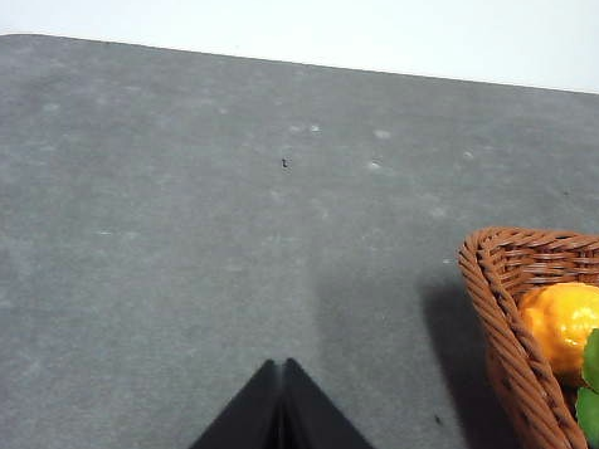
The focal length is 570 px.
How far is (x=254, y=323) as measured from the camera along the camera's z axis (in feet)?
1.031

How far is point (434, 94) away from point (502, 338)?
51.3 cm

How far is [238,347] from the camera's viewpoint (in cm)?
29.7

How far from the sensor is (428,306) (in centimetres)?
34.6

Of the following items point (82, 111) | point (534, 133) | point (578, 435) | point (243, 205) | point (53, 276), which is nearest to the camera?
point (578, 435)

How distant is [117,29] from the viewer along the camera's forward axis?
0.706 metres

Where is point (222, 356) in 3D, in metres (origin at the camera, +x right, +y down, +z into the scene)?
(-0.040, 0.068, 0.290)

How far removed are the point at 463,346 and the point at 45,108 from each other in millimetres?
419

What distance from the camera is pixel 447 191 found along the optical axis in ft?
1.571

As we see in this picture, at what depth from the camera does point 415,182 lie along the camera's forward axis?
48.6 centimetres

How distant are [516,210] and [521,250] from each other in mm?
176

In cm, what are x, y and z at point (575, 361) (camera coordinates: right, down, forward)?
(12.0, 6.0, 25.1)

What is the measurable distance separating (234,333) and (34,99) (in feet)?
1.184

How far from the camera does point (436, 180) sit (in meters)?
0.495

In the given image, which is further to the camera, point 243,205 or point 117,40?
point 117,40

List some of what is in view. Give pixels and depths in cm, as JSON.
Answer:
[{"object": "bench", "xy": [122, 249], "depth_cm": 35.7}]

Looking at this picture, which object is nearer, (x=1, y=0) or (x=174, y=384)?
(x=174, y=384)

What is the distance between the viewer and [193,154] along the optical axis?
48.1cm
